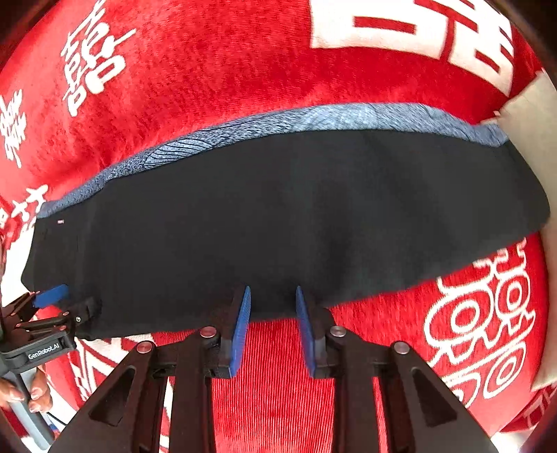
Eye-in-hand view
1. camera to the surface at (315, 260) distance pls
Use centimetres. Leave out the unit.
13.7
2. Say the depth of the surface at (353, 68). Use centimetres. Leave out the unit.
16.5
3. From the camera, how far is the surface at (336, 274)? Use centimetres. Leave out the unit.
13.1
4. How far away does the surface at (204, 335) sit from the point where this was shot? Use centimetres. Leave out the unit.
7.6
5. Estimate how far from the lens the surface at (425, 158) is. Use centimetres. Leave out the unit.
15.2
